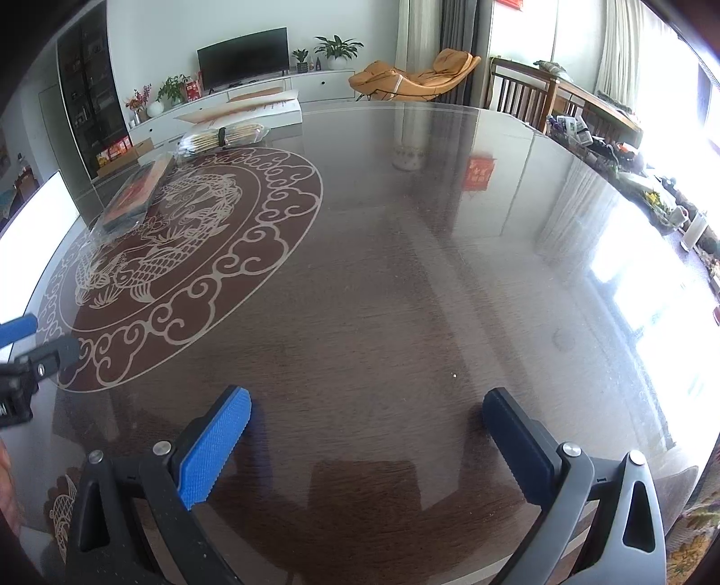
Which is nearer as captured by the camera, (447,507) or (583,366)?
(447,507)

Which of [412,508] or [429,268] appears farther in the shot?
[429,268]

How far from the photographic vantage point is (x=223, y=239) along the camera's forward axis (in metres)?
0.18

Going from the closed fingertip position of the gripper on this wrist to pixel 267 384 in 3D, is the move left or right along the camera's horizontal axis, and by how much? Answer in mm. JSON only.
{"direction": "left", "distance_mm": 46}

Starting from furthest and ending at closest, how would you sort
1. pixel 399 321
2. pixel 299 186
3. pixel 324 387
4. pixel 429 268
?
pixel 299 186 > pixel 429 268 > pixel 399 321 > pixel 324 387

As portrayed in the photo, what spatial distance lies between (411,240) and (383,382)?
0.327ft

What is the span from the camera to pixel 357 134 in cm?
30.9

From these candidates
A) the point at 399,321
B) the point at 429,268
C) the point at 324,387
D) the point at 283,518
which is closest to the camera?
the point at 283,518

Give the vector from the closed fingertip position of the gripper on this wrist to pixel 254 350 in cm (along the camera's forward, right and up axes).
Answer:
(0.2, -5.6, 1.6)

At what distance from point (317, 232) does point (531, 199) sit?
212mm

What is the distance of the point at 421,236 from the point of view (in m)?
0.18

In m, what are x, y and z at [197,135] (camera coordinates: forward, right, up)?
(0.280, -0.234, 0.244)

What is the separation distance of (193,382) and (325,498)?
0.09 meters

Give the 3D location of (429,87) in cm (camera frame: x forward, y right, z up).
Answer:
(143.6, 45.2, 153.4)

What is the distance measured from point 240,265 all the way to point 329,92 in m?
2.81

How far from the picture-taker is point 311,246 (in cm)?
17.5

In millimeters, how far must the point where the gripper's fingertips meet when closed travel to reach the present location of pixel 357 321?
32

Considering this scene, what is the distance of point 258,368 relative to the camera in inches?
4.92

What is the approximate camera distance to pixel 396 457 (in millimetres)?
102

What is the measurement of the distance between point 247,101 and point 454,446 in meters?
0.55

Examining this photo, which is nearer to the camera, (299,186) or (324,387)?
(324,387)

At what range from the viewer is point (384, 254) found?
0.17 meters

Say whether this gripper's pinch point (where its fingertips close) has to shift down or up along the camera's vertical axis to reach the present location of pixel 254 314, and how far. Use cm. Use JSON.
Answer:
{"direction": "up", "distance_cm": 3.3}

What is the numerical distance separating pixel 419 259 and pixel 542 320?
86mm

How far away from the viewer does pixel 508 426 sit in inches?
3.40

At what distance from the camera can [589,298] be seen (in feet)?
0.50

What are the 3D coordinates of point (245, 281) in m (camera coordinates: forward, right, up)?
(0.158, -0.072, 0.017)
